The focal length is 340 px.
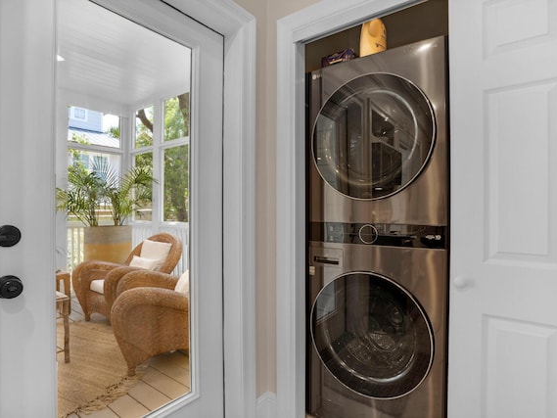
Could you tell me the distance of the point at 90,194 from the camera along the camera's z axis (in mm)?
1266

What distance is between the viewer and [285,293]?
1687 mm

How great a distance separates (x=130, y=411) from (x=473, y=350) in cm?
131

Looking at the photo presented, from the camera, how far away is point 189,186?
156 cm

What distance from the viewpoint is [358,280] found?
1551mm

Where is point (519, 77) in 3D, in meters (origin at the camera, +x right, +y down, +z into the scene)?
(0.81, -0.44, 1.14)

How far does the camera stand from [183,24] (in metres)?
1.49

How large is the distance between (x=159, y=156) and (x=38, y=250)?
22.9 inches

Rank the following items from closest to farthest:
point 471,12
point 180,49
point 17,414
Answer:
point 17,414 < point 471,12 < point 180,49

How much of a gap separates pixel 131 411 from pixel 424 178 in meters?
1.46

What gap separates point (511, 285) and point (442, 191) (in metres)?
0.40

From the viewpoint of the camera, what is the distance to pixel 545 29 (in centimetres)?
110

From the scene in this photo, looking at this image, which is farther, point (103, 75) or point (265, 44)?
point (265, 44)

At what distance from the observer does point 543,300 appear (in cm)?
110

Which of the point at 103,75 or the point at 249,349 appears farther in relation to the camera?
the point at 249,349

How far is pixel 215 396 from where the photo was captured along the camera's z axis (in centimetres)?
164

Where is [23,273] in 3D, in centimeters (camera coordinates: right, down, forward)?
(-76, 19, 103)

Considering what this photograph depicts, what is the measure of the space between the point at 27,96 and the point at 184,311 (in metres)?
1.00

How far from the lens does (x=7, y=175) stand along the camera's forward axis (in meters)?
1.01

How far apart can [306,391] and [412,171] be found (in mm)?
1187

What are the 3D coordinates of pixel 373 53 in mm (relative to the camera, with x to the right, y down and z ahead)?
(425, -696, 1531)

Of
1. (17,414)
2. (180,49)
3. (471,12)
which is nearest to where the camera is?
(17,414)

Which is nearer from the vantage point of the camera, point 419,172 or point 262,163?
point 419,172
